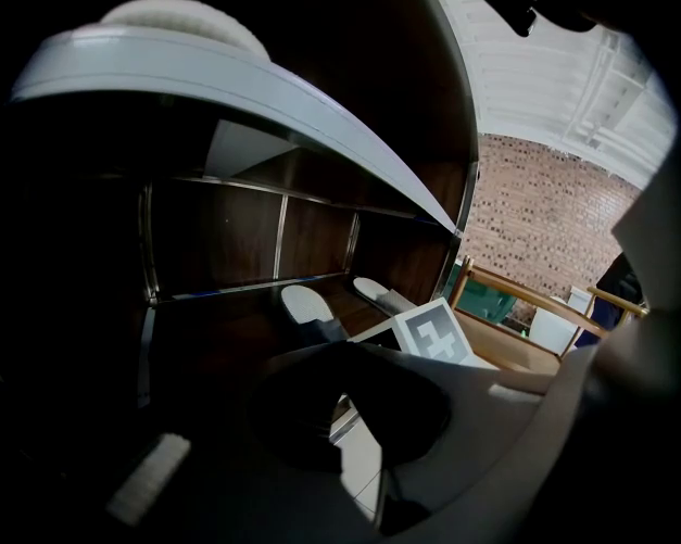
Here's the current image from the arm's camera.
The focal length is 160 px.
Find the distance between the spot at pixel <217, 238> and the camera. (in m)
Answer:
0.358
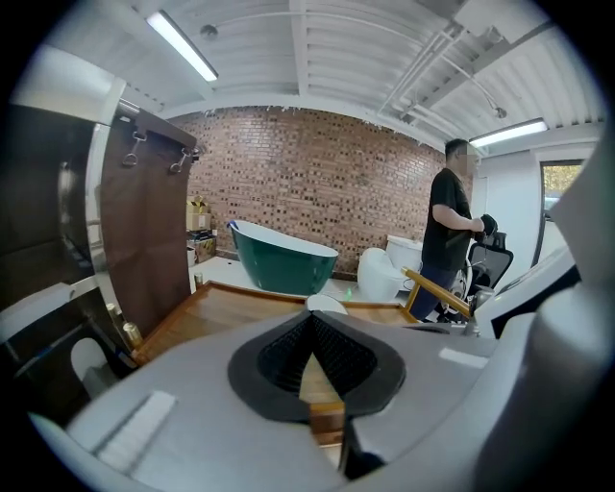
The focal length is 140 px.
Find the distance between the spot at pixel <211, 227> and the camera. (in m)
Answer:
2.050
